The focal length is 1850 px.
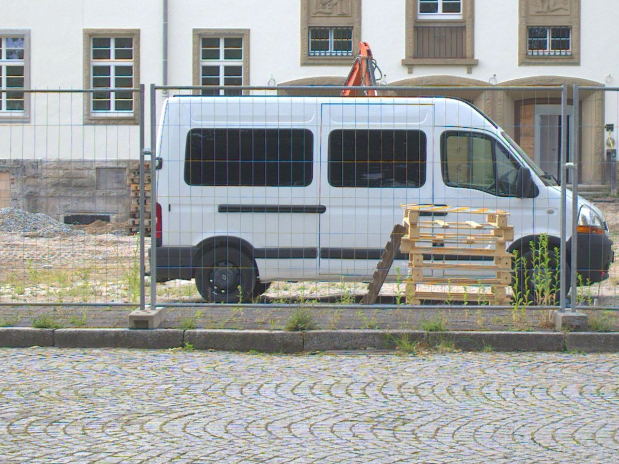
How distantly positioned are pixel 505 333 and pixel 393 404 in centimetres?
435

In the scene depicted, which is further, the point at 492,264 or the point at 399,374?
the point at 492,264

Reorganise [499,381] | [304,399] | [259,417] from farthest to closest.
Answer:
[499,381]
[304,399]
[259,417]

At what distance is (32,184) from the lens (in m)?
50.2

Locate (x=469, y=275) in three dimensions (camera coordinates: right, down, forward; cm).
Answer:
(180, 48, 2075)

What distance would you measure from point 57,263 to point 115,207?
20.0 metres

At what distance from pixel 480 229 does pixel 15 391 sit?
9.81m

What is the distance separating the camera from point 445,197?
2077 cm

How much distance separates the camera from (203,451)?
9.12 metres

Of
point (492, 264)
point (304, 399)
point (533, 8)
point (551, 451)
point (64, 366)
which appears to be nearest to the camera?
point (551, 451)

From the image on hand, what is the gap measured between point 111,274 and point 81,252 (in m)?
5.94

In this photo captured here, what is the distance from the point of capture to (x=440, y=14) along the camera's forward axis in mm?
49274

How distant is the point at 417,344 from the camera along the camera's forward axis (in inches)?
587

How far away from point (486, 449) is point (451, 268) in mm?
8929

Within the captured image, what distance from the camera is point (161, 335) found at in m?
15.2

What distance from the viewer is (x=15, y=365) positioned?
44.1 feet

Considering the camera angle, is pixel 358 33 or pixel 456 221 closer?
pixel 456 221

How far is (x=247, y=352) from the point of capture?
1511cm

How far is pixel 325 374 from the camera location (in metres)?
12.8

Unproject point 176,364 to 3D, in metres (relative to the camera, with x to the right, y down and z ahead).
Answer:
(-0.98, 0.97, 13.58)

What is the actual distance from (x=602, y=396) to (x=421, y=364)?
2.48m

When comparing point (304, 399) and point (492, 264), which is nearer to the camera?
point (304, 399)

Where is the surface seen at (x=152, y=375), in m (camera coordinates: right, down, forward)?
(-1.07, 0.98, 12.64)
